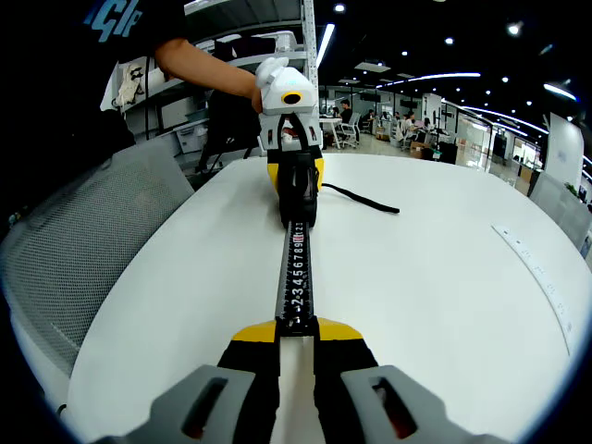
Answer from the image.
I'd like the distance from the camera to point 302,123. 262 mm
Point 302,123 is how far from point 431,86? 6485 mm
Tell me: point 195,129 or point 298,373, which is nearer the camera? Point 298,373
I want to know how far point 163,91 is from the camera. 803 mm
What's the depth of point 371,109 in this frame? 4787 mm
